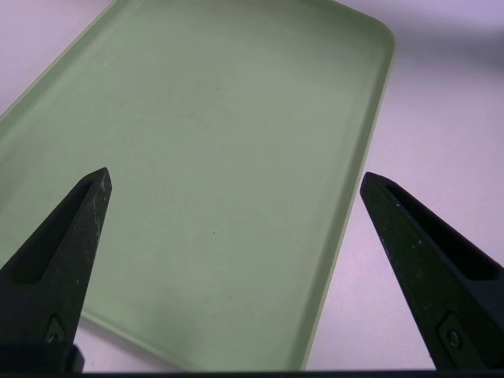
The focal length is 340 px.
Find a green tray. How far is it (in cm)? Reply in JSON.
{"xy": [208, 96], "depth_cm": 30.2}
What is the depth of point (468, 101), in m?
0.34
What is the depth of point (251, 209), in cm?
26.0
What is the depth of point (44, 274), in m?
0.07
